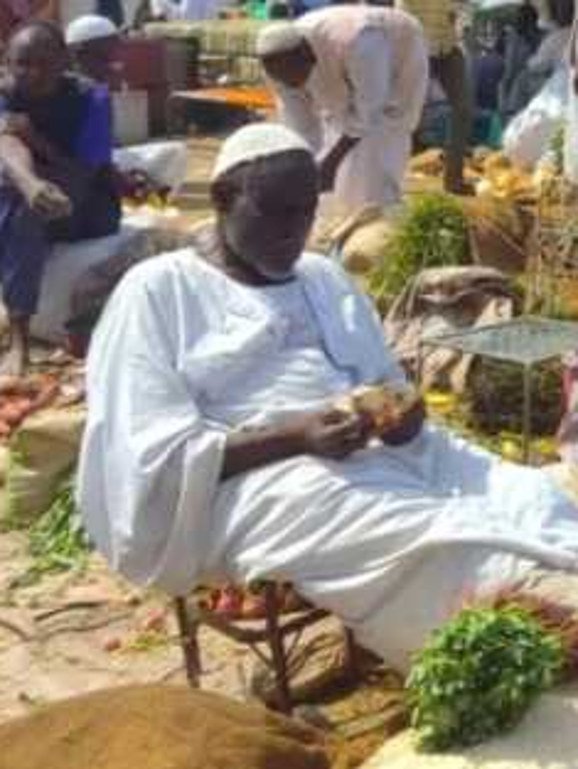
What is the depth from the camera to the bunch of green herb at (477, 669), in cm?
341.6
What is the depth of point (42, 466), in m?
5.695
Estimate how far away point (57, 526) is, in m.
5.512
